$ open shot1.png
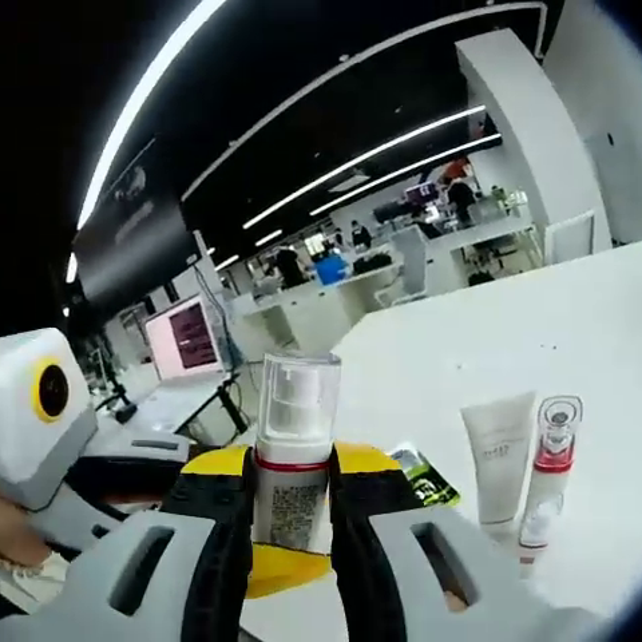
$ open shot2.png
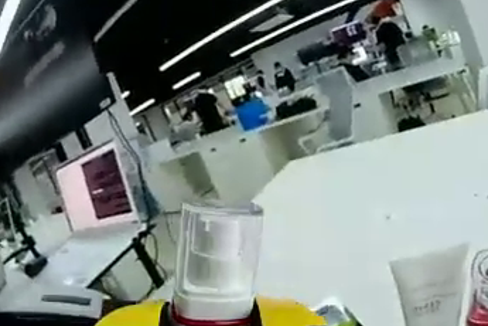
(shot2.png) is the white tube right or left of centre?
right
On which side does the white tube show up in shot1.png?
right
